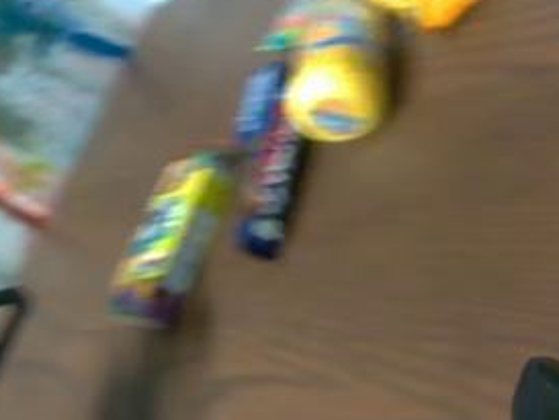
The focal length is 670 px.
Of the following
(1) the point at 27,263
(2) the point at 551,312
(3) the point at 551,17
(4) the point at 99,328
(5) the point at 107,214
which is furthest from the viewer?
(1) the point at 27,263

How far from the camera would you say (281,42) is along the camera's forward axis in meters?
0.574

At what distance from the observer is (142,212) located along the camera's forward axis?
0.678 metres

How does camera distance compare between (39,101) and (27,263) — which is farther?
(39,101)

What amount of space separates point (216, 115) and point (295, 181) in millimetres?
207

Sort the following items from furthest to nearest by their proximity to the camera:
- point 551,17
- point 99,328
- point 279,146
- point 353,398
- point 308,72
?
point 99,328 > point 279,146 > point 308,72 > point 551,17 > point 353,398

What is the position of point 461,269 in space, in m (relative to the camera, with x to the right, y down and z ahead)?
(0.085, 0.028, 0.335)

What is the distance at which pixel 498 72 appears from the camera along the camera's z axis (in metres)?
0.382

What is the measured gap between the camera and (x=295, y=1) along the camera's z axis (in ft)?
2.117

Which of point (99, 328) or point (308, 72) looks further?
point (99, 328)

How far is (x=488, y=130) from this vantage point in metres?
0.366

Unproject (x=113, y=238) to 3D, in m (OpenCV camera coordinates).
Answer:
(-0.180, 0.031, 0.705)

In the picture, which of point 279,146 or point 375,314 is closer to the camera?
point 375,314

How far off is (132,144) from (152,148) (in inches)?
3.04

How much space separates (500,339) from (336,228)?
14.2 cm

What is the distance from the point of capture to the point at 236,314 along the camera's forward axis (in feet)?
1.505

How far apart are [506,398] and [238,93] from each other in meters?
0.423

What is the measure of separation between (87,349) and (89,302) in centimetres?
6.6

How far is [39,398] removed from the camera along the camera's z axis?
64.8 cm

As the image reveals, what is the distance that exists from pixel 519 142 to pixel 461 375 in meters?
0.119

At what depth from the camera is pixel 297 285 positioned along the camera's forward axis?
0.423 meters

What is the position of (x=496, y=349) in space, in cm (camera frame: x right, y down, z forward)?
(9.0, 5.8, 30.0)

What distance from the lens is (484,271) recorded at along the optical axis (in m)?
0.324
